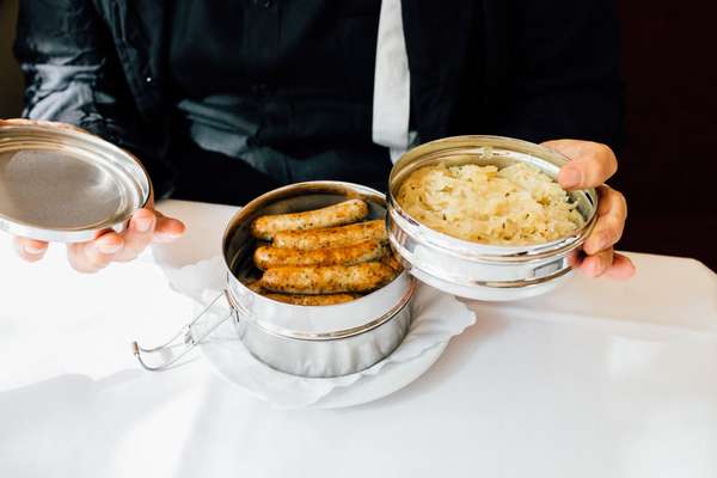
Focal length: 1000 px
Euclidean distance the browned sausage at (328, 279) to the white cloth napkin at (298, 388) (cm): 8.1
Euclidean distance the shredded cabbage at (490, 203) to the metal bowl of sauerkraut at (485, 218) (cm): 1.1
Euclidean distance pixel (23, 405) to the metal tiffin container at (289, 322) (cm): 20.6
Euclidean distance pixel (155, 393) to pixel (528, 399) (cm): 27.1
